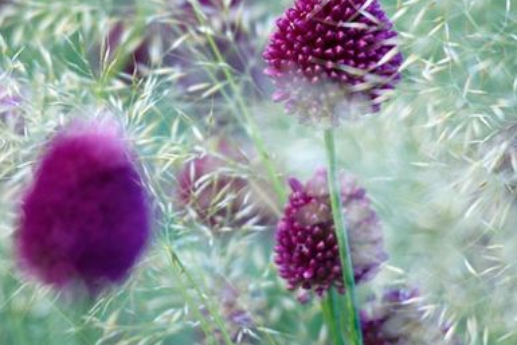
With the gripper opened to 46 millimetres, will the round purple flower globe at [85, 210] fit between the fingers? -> Yes.
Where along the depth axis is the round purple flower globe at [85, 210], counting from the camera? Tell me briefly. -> Roughly 387 millimetres from the viewpoint.
